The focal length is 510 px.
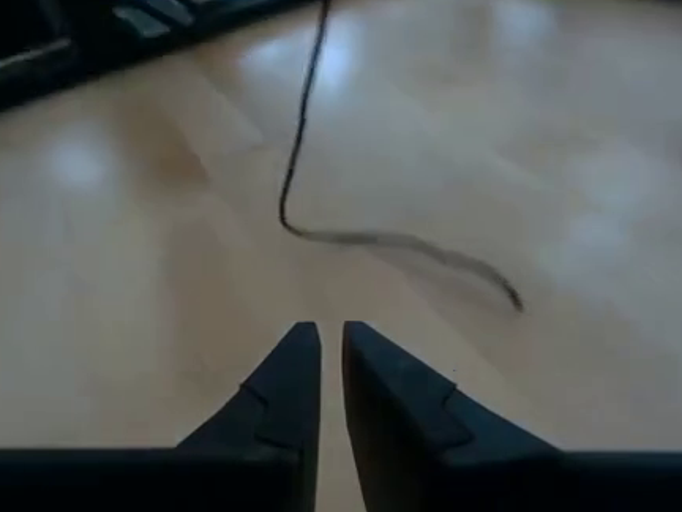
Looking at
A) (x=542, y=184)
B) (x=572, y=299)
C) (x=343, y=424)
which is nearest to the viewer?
(x=343, y=424)

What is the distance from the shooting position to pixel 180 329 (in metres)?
0.20

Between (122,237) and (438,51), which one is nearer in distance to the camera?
(122,237)

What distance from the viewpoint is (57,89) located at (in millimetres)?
442

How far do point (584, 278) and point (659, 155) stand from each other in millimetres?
92

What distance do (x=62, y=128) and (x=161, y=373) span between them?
28.2 centimetres

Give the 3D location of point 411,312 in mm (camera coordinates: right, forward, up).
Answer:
(26, 198, -21)

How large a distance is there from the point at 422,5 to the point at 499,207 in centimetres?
29.9

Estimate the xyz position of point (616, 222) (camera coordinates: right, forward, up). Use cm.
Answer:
(11.1, 22.1, 1.4)

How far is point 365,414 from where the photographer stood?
86mm

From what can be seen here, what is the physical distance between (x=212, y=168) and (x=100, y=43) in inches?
9.76

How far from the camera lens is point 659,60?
32.1cm

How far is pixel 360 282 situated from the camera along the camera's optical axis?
0.21 metres

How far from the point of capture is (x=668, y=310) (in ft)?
0.61

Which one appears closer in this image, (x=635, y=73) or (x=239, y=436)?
(x=239, y=436)

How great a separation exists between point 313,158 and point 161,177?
0.09m

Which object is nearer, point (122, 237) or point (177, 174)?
point (122, 237)

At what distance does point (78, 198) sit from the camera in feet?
0.96

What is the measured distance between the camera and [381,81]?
0.35 metres

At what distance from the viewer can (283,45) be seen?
44.1 cm

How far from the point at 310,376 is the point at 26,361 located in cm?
17.8

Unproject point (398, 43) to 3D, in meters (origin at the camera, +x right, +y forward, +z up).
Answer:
(0.043, 0.402, 0.164)

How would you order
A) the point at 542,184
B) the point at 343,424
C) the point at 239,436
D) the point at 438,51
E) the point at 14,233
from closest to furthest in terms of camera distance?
1. the point at 239,436
2. the point at 343,424
3. the point at 542,184
4. the point at 14,233
5. the point at 438,51
